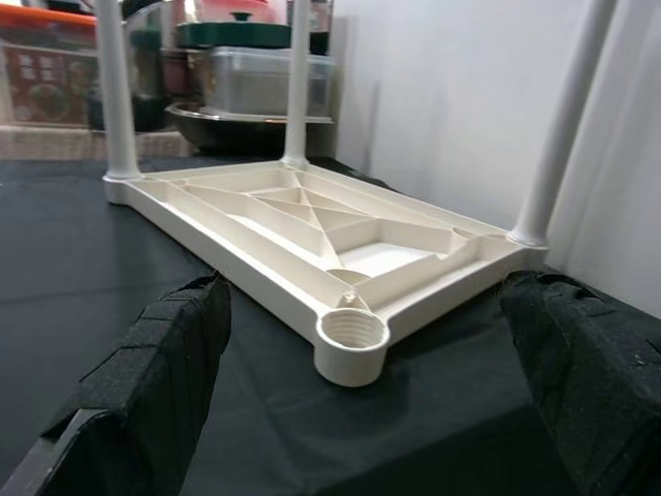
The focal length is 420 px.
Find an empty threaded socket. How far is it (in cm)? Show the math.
Position in the image: (351, 335)
Endpoints: (348, 384), (355, 309)
Size in pixels = √((355 − 348)² + (384 − 309)²) = 75 px
Physical size ≈ 5.7 cm
Distance from the camera = focal length × physical size ÷ size in pixels = 420 × 5.7 ÷ 75 = 31.9 cm
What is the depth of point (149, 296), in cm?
37.8
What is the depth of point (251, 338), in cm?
33.3
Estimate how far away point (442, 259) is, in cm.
45.3
